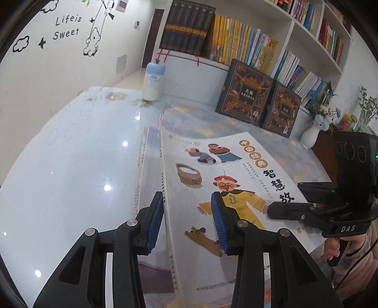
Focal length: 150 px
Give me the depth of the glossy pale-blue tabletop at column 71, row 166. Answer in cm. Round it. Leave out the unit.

22

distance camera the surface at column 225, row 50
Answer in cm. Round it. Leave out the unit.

47

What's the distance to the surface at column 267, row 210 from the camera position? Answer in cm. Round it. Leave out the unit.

12

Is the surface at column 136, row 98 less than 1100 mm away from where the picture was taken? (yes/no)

Yes.

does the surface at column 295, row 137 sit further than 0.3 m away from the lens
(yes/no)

Yes.

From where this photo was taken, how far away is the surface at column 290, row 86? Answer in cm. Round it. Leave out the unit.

56

